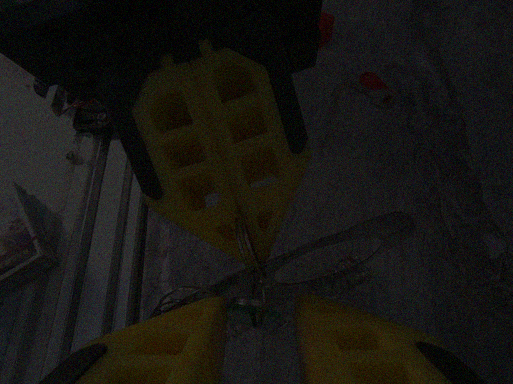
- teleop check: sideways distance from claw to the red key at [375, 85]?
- Right by 130mm
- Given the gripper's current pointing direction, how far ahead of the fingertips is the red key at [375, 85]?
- 292mm
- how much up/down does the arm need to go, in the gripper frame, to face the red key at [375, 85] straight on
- Up by 32mm
